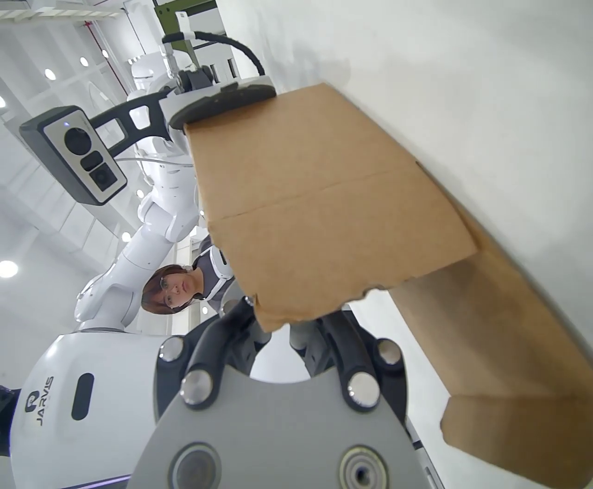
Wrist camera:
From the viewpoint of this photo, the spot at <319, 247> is 68 mm away.
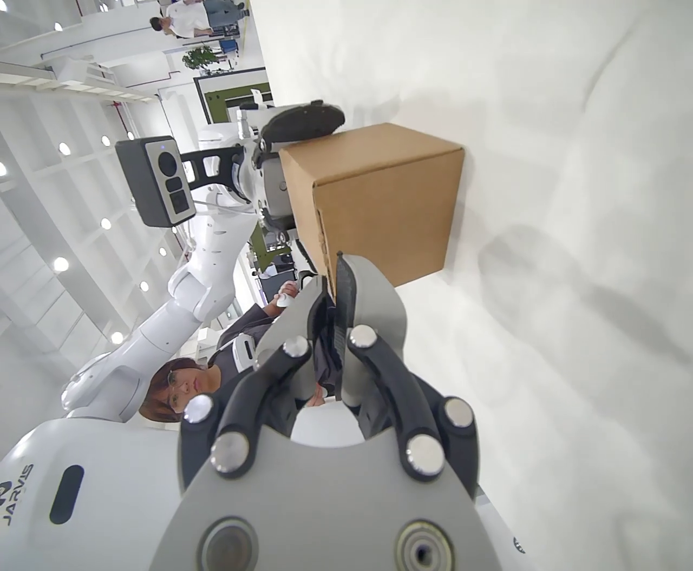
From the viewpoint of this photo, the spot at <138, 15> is 3963 mm away.
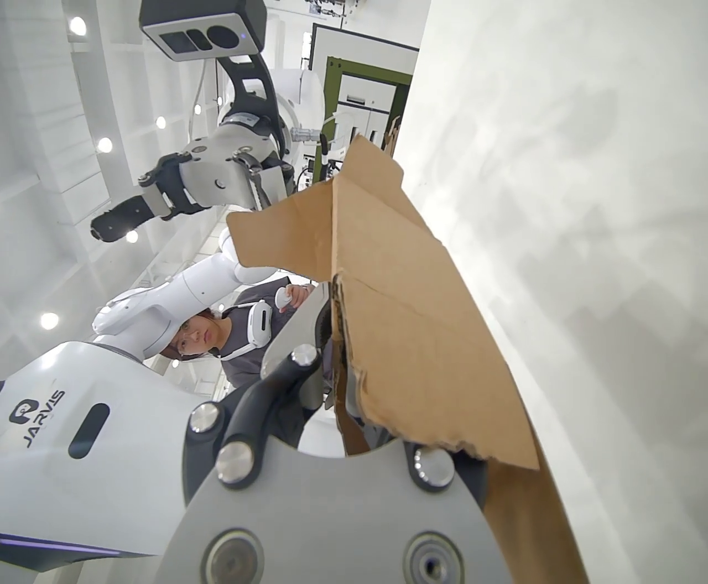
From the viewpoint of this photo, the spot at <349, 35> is 1221 mm away.
